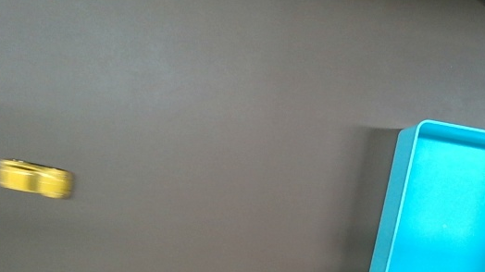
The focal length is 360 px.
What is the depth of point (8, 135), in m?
0.57
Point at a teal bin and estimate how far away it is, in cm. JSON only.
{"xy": [478, 198], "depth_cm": 60.6}
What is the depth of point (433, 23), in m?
0.57
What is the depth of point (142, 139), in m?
0.58
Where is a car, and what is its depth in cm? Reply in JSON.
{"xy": [14, 174], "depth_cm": 56.2}
